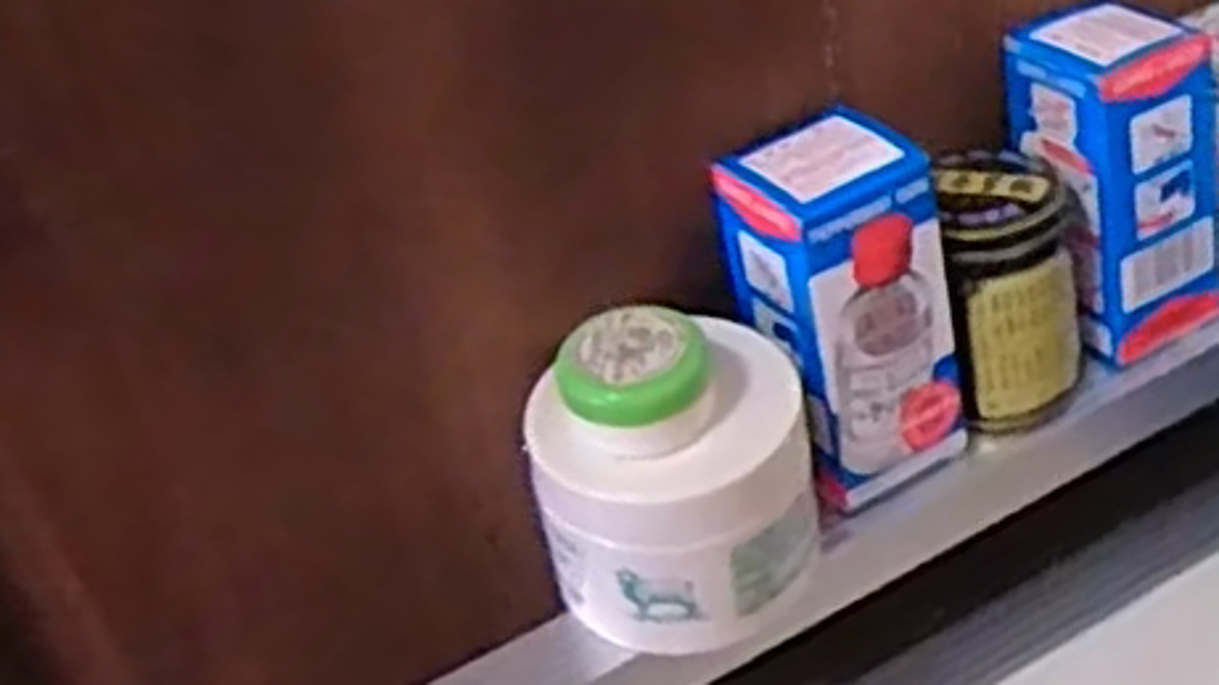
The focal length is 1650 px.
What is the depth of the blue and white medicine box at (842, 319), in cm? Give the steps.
Endpoints: (801, 123), (894, 491)
True size ≈ 10.2 cm
Size in the image = √((894 - 801)² + (491 - 123)²) = 380 px
Depth = focal length · true size / size in the image = 1650 · 10.2 / 380 = 44.3 cm
